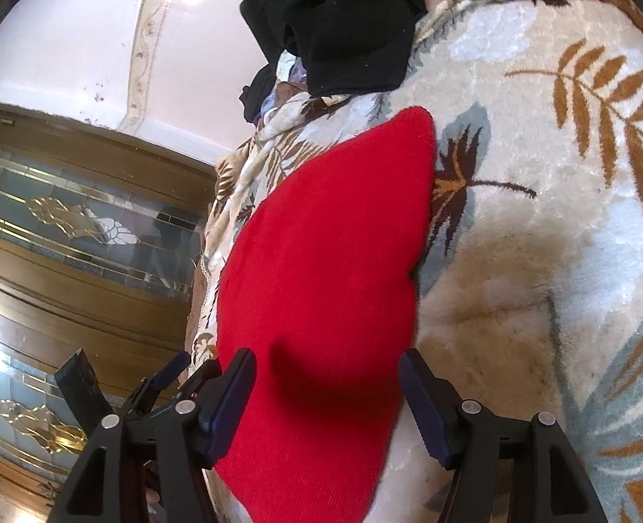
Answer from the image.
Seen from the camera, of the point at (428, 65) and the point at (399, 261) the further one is the point at (428, 65).
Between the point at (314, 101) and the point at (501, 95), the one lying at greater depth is the point at (314, 101).
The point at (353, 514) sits 4.1 in from the camera.
